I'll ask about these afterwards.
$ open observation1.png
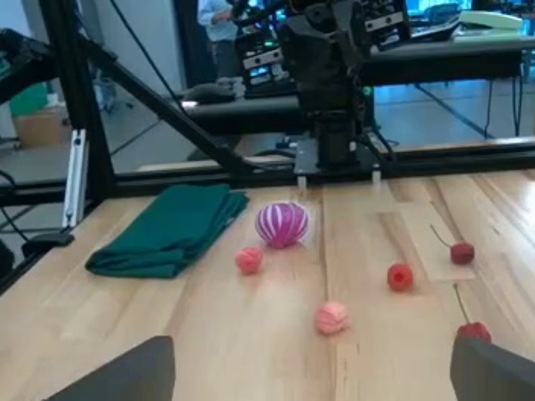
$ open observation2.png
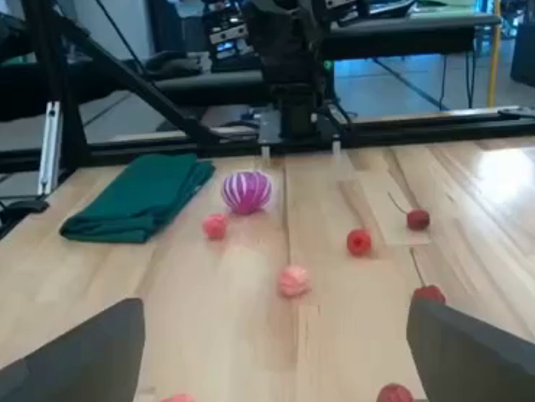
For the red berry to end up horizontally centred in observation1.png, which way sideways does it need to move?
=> Left
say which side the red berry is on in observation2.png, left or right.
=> Right
